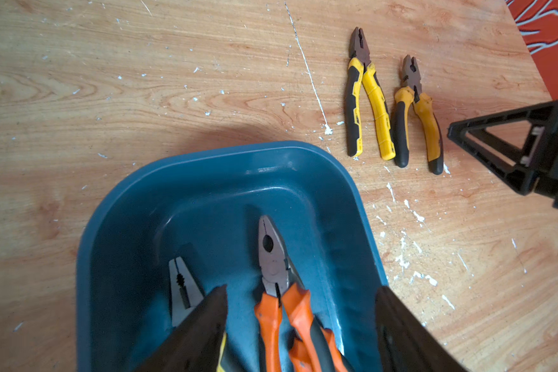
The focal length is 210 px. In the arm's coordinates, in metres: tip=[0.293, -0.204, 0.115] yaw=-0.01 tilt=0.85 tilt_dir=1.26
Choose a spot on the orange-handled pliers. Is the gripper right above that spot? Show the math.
Orange-handled pliers: at (315, 355)
Where the gripper would land: (264, 278)
Error right in the picture ≈ 0.035 m
Error up in the picture ≈ -0.046 m
Picture right, in the arm's axes = (cos(yaw), sin(yaw)) = (cos(-0.01), sin(-0.01)) = (1.000, -0.010)
Picture up, in the arm's axes = (-sin(yaw), cos(yaw)) = (0.010, 1.000)
Move = error right * picture right + error up * picture up = 0.035 * (1.000, -0.010) + (-0.046) * (0.010, 1.000) = (0.035, -0.046) m
New position = tip + move = (0.293, -0.204) + (0.035, -0.046) = (0.328, -0.250) m
Distance to move = sqrt(0.035^2 + (-0.046)^2) = 0.058 m
Lined up (within 0.02 m)? 0.058 >= 0.02, so no
